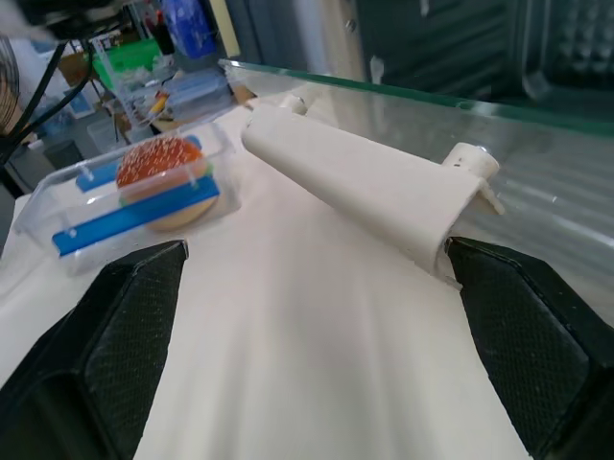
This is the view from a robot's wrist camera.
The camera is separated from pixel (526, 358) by 6.9 centimetres.
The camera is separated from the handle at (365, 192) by 11.1 centimetres.
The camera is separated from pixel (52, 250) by 32.7 centimetres.
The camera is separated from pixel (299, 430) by 18.1 centimetres.
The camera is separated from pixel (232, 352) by 23.2 centimetres.
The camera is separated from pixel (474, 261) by 8.7 centimetres.
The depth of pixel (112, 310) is 6.4 centimetres.
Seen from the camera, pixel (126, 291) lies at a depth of 6.8 centimetres.
